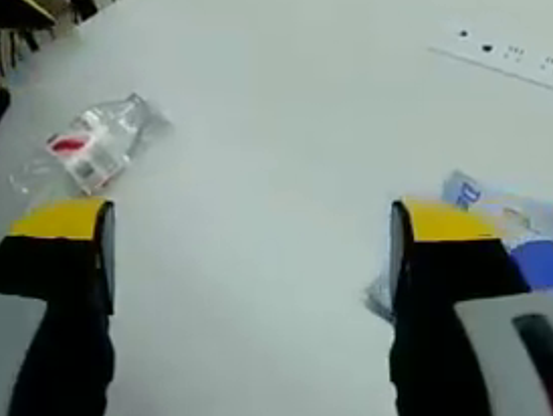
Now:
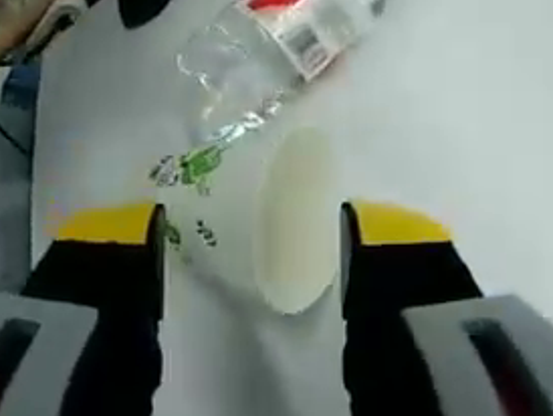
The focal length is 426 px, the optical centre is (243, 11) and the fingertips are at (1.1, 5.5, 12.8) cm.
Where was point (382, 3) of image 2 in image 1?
[134, 149]
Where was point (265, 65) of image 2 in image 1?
[64, 182]
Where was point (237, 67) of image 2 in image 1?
[48, 185]
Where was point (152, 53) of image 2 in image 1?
out of view
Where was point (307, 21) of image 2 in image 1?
[87, 160]
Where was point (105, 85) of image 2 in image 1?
out of view
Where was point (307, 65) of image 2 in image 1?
[89, 185]
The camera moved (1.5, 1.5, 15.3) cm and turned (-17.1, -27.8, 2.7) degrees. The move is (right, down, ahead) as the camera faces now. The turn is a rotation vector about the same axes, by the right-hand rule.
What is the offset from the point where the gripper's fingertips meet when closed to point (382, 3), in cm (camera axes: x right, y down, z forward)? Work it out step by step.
Match in image 1: (134, 149)
Lens distortion: too large to triangulate
Depth: about 23.7 cm
Right of the camera: about 8.0 cm
Down from the camera: about -0.5 cm
From the fingertips = (right, down, depth) - fingertips = (8.0, -0.5, 23.7) - (1.1, 5.5, 12.8) = (6.9, -6.0, 10.9) cm
Between the fingers? no
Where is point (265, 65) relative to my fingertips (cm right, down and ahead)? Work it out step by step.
Match in image 1: (64, 182)
Lens distortion: too large to triangulate
Depth: about 21.5 cm
Right of the camera = (x - centre x) * depth / focal length = (265 - 243) * 21.5 / 426 = 1.1 cm
Down from the camera = (y - centre y) * depth / focal length = (65 - 11) * 21.5 / 426 = 2.7 cm
From the fingertips = (right, down, depth) - fingertips = (1.1, 2.7, 21.5) - (1.1, 5.5, 12.8) = (0.0, -2.8, 8.7) cm
Between the fingers? no
